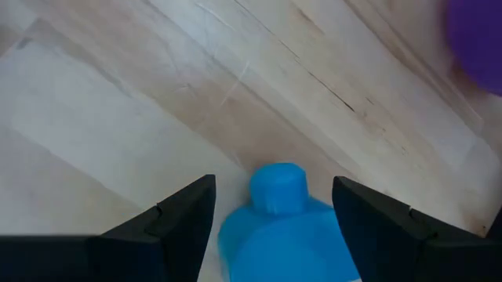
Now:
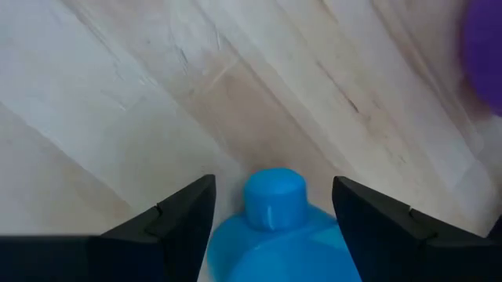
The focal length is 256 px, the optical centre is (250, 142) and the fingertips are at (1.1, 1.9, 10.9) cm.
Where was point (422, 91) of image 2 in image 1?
[414, 81]
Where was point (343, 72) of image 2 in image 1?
[334, 77]
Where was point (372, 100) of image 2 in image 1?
[366, 98]
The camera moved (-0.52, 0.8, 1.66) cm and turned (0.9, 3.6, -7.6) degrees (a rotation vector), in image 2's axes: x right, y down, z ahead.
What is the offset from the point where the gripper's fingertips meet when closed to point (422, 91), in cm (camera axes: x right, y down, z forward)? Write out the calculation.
Same point in image 1: (414, 81)
Lens distortion: small
With the camera's turn undone = (414, 81) rotated by (-0.9, -3.6, 7.6) degrees = (398, 108)
Shift in x = 398 - 422 = -24 px
Pixels from centre = 398 - 250 = 148 px
Depth = (focal length * move right - pixels from centre * move ahead) / shift = (256 * (-0.52) - 148 * 1.66) / (-24) = (-133.12 - 245.68) / (-24) = -378.8 / (-24) = 15.8 cm
Right of the camera = (x - centre x) * depth / focal length = (422 - 250) * 15.8 / 256 = 10.6 cm
Down from the camera = (y - centre y) * depth / focal length = (91 - 142) * 15.8 / 256 = -3.1 cm
Offset = (right, down, depth) - fingertips = (10.6, -3.1, 15.8) - (1.1, 1.9, 10.9) = (9.5, -5.0, 4.9) cm
Between the fingers? no
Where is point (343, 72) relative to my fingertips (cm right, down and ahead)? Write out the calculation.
Same point in image 1: (334, 77)
Lens distortion: small
With the camera's turn undone = (334, 77) rotated by (-0.9, -3.6, 7.6) degrees = (324, 93)
Shift in y = 93 - 72 = 21 px
Pixels from centre = 93 - 142 = -49 px
Depth = (focal length * move down - pixels from centre * move ahead) / shift = (256 * 0.8 - (-49) * 1.66) / 21 = (204.8 - (-81.34)) / 21 = 286.14 / 21 = 13.6 cm
Right of the camera = (x - centre x) * depth / focal length = (343 - 250) * 13.6 / 256 = 4.9 cm
Down from the camera = (y - centre y) * depth / focal length = (72 - 142) * 13.6 / 256 = -3.7 cm
Offset = (right, down, depth) - fingertips = (4.9, -3.7, 13.6) - (1.1, 1.9, 10.9) = (3.8, -5.6, 2.7) cm
Between the fingers? no
